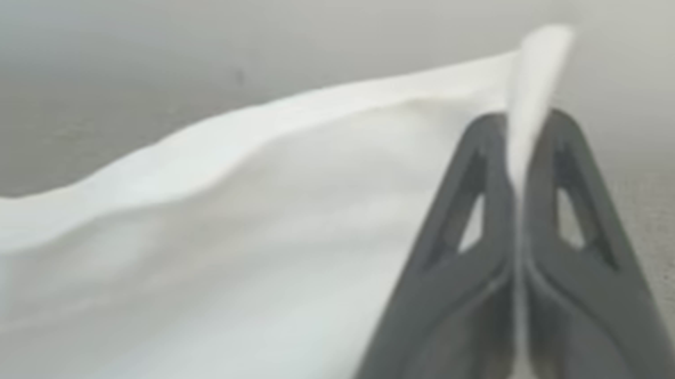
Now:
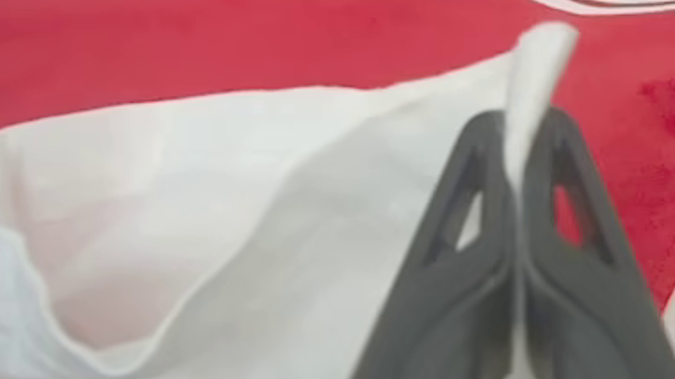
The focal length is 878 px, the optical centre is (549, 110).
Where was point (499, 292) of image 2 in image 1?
on the gripper
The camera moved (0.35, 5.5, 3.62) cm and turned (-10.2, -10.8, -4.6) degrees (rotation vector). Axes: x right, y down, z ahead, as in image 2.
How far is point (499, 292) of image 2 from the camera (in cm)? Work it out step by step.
Match in image 1: it moves with the camera, so can't triangulate
Depth ~ 8.0 cm
